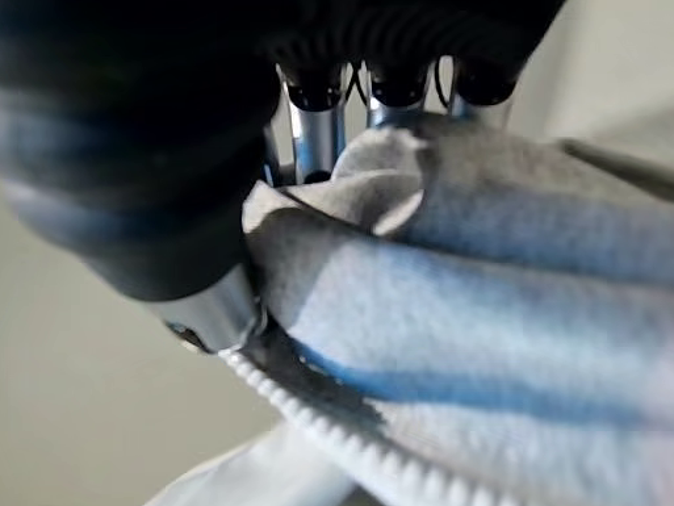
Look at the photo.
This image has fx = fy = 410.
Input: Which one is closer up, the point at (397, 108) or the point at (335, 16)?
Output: point at (335, 16)
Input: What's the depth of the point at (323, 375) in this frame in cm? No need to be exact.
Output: 10
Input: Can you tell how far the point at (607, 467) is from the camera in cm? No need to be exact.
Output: 8
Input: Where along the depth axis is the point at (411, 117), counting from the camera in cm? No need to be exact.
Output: 12
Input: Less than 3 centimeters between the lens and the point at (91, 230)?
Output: no
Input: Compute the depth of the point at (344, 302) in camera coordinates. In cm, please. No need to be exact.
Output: 9
